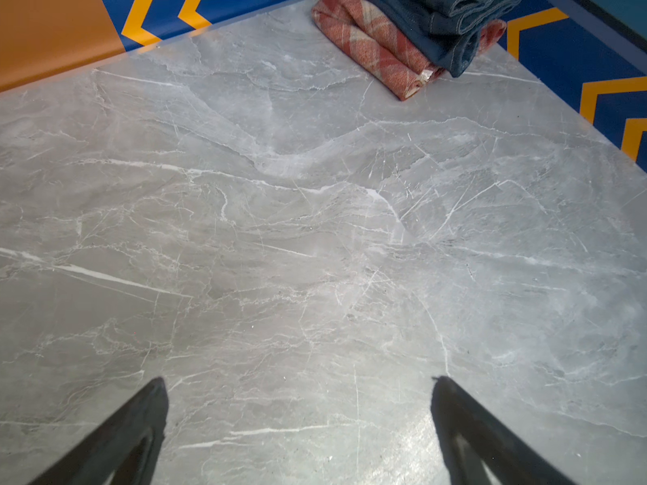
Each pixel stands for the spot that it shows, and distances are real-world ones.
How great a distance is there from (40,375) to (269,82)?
0.39m

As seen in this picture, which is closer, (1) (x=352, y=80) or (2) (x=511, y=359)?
(2) (x=511, y=359)

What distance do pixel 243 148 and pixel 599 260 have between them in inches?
17.73

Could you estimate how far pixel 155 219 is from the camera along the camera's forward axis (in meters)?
0.28

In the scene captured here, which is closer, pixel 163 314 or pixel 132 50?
pixel 163 314

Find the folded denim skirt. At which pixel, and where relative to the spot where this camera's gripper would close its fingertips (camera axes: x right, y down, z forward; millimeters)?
[448,45], offset (169, -289, 269)

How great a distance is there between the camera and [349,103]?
380 mm

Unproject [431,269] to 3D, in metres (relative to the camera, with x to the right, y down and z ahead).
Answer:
(0.118, 0.028, 0.313)

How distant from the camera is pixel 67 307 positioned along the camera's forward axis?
0.761 ft

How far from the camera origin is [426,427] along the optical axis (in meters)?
0.26

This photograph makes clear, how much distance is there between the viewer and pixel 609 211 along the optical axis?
390mm

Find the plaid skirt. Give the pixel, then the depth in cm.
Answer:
(368, 45), 39.1 cm

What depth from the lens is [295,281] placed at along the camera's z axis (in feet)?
0.92

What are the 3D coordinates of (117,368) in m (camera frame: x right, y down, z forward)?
(-0.180, 0.103, 0.224)

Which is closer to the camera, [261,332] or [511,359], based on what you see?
[261,332]

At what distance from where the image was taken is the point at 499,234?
0.35 m

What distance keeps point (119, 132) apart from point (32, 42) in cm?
15.8

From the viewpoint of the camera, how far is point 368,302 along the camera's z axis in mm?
287

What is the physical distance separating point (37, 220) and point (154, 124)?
155 mm
